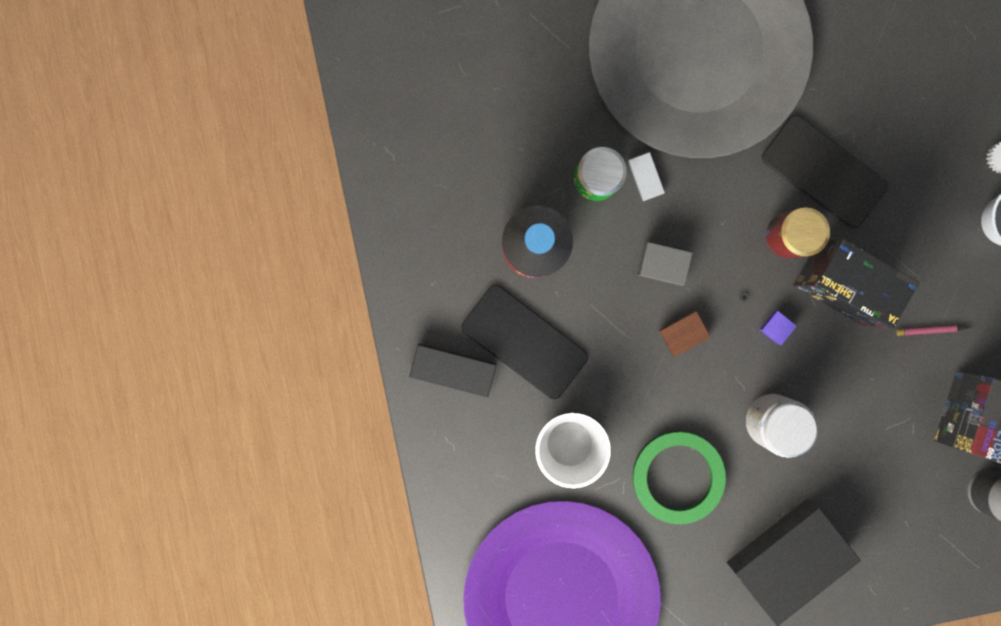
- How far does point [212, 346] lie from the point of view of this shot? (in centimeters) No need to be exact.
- 310 cm
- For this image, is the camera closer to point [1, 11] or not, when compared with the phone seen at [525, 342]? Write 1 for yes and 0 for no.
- 0
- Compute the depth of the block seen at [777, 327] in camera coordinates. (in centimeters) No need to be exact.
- 223 cm
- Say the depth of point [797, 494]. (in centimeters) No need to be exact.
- 226 cm
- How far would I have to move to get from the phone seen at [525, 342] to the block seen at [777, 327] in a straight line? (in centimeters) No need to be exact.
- 29 cm
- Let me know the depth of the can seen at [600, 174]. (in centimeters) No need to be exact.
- 212 cm
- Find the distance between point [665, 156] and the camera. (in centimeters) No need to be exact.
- 226 cm
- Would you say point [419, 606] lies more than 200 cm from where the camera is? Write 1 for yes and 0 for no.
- 1
